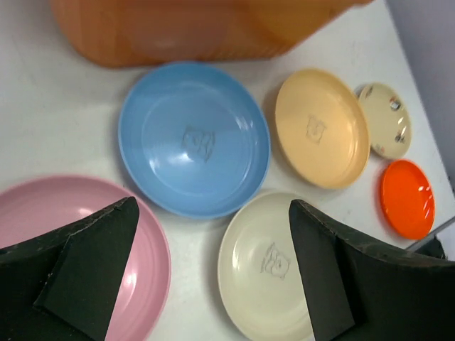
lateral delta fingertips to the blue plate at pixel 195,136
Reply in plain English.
Close to 31 millimeters left.
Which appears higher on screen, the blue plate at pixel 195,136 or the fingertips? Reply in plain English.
The blue plate at pixel 195,136 is higher in the 2D image.
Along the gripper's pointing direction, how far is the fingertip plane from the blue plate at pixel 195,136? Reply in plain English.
Approximately 187 millimeters.
